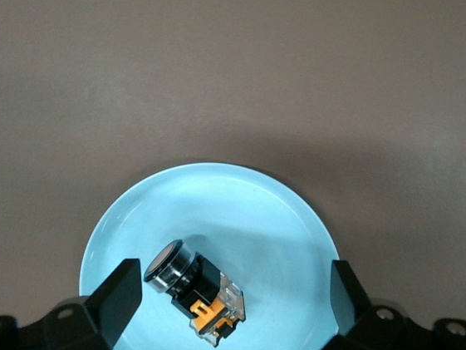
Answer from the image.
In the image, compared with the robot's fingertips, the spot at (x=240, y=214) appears higher.
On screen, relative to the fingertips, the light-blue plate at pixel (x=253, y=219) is higher.
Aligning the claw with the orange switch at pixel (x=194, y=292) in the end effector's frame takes 2.9 cm to the left and 2.9 cm down.
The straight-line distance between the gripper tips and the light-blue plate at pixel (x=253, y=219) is 7.2 cm.
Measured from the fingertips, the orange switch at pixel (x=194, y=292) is 5.8 cm away.
